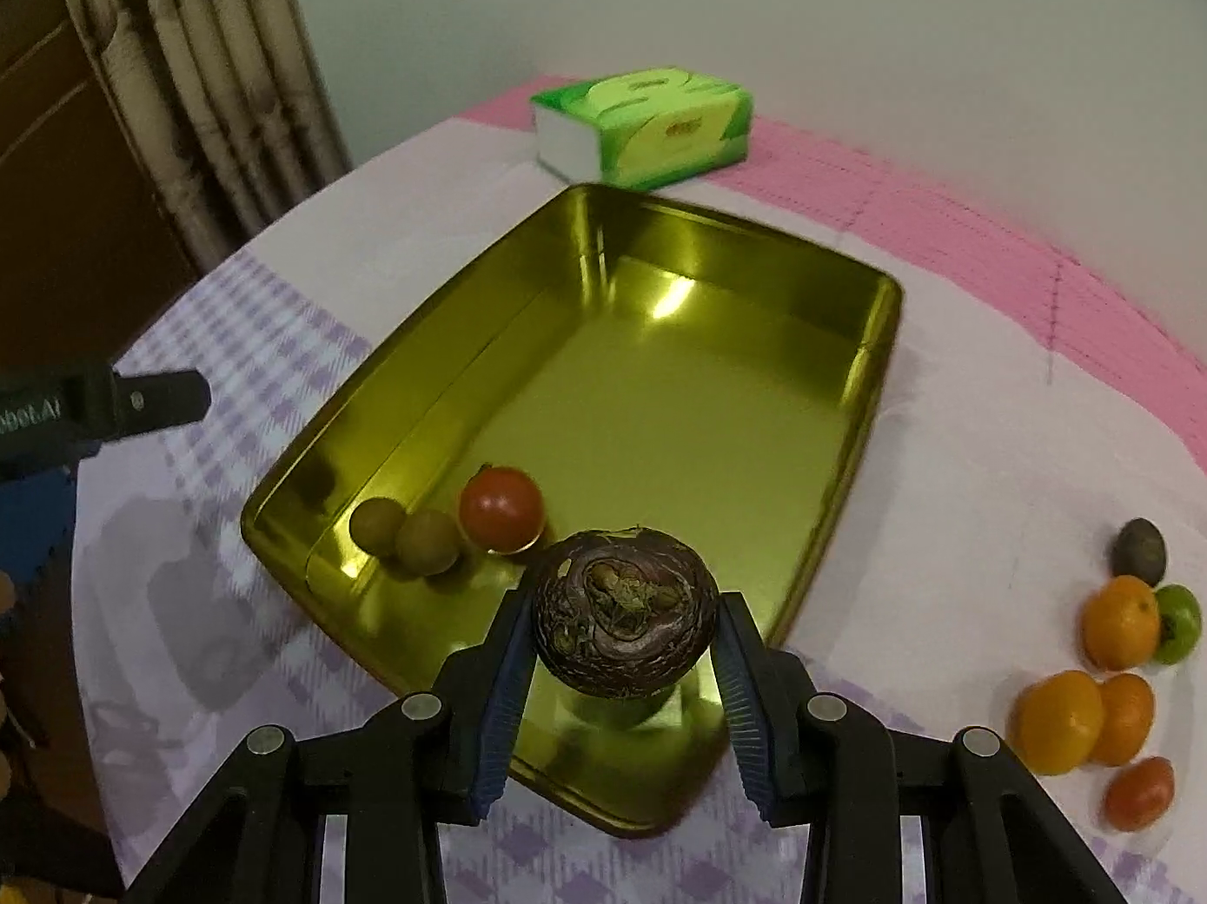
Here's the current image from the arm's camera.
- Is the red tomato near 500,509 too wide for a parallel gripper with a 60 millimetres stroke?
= Nope.
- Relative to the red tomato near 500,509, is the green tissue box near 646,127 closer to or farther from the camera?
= farther
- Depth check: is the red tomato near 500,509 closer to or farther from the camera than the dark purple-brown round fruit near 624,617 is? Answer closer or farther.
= farther
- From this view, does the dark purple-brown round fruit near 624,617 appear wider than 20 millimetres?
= Yep.
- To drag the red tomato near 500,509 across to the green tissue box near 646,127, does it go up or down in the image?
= up
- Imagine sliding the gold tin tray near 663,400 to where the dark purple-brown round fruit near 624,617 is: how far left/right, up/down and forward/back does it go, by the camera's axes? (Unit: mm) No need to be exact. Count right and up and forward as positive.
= (-18, -59, -126)
